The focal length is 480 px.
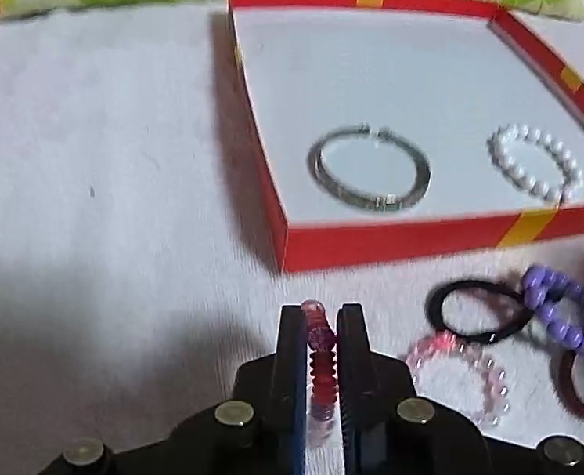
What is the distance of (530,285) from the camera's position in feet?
0.642

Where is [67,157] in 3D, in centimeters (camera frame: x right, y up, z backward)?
(-12.8, 4.3, -25.0)

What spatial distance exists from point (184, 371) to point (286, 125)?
6.13 inches

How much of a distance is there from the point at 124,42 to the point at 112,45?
10 millimetres

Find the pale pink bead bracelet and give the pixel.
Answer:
(459, 368)

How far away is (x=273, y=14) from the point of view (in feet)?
1.212

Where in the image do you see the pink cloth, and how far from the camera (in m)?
(1,246), 0.207 m

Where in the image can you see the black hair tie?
(471, 313)

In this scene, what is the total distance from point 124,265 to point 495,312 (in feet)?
0.565

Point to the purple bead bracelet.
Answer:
(569, 309)

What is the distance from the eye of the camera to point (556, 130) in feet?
1.014

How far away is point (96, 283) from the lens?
0.203 metres

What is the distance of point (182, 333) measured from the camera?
19.3 cm

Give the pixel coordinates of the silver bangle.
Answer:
(371, 169)

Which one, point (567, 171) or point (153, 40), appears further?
point (153, 40)

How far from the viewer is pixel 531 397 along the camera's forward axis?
0.601 ft

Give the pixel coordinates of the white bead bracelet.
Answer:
[538,163]

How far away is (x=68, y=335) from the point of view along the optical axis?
0.185 metres

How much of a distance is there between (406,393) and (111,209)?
0.187m

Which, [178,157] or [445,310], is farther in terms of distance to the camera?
[178,157]

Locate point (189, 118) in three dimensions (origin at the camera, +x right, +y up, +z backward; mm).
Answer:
(-63, 71, -282)

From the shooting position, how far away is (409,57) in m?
0.345

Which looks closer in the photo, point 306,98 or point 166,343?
point 166,343
